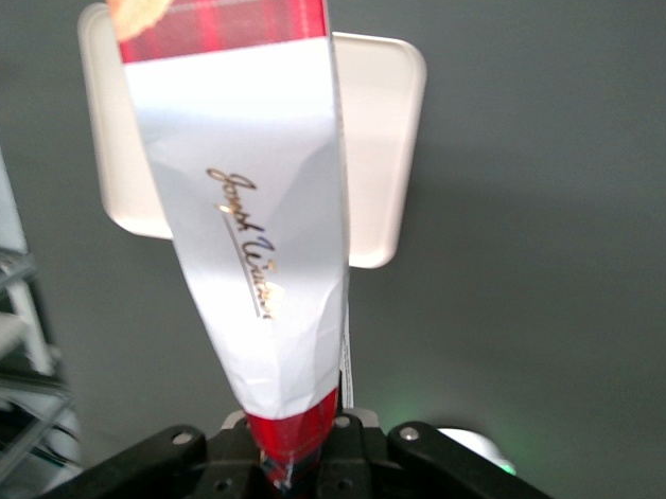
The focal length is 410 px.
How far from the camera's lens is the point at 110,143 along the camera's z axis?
0.514 metres

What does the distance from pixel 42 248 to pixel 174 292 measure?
0.206 metres

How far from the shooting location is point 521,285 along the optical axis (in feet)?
1.711

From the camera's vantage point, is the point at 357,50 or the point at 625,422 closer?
the point at 357,50

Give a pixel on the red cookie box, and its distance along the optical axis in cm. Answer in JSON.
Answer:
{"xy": [259, 228], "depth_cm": 7.3}

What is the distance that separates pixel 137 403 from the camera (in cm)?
69.1

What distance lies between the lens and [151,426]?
70.8 centimetres

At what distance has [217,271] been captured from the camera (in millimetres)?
77

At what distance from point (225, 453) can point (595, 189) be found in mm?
500

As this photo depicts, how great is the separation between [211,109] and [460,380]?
1.956ft

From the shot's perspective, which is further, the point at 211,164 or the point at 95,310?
the point at 95,310

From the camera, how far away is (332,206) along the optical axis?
7.3 centimetres

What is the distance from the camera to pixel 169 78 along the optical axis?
2.52 inches

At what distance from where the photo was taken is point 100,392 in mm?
694

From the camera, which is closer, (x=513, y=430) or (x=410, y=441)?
(x=410, y=441)

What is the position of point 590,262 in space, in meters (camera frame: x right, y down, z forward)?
(0.313, 0.016, 0.497)

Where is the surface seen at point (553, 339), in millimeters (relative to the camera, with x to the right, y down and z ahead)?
(294, 121, 544)

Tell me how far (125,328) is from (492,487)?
65.6 cm
